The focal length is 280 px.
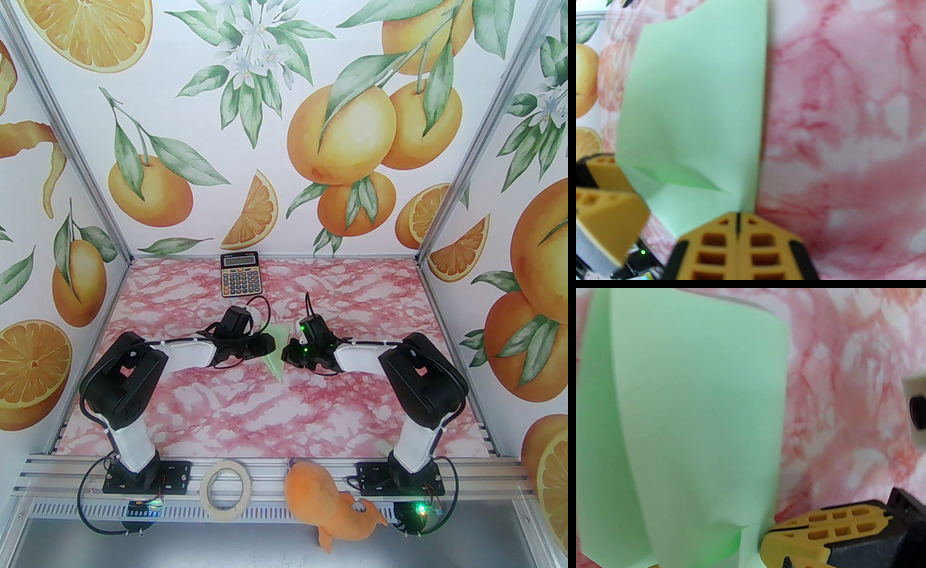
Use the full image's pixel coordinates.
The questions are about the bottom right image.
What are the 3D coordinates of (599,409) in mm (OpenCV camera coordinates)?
(-52, -6, 87)

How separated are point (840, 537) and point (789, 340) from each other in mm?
105

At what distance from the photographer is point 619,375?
0.090m

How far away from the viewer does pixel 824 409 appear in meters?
0.175

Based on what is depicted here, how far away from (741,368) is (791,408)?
0.040 m

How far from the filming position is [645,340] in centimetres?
9.6

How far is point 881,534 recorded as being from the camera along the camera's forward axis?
0.109m

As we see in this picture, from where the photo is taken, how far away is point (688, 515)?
0.354ft

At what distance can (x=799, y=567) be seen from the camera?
81 millimetres

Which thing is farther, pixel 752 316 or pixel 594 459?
pixel 752 316

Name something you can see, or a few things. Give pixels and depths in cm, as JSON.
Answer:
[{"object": "paper", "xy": [694, 413], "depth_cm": 11.2}]

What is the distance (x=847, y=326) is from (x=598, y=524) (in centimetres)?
20.2

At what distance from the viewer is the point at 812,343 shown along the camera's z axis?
0.165 metres

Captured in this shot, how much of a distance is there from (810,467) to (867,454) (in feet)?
0.275

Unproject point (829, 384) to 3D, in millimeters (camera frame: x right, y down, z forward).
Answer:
(52, -28, 179)

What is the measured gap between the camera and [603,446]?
0.289 feet

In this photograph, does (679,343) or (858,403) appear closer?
(679,343)

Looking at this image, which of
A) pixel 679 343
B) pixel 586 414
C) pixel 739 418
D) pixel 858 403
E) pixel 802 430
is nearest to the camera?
pixel 586 414
